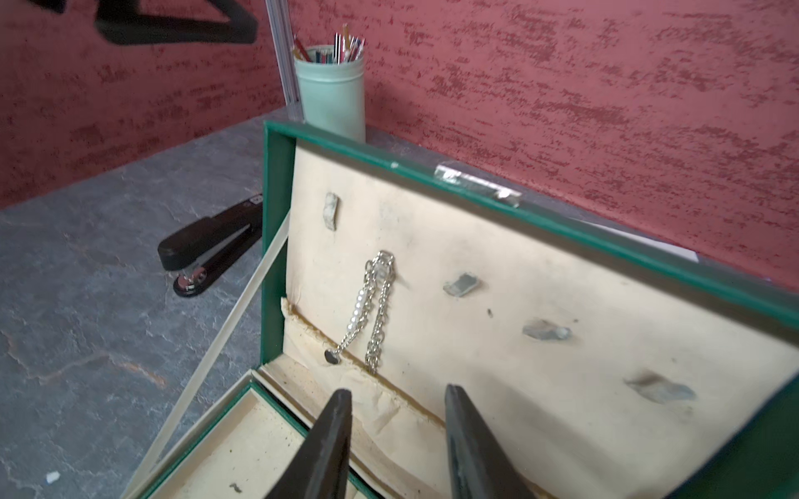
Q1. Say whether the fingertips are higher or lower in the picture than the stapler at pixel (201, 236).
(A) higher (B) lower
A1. (B) lower

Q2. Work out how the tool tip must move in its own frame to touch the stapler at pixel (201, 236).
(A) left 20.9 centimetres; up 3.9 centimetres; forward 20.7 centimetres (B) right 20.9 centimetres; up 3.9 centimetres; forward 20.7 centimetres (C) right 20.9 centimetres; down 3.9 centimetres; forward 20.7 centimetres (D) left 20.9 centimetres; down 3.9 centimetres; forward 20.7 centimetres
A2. (D) left 20.9 centimetres; down 3.9 centimetres; forward 20.7 centimetres

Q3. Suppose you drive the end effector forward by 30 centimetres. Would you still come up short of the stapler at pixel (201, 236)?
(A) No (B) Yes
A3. (A) No

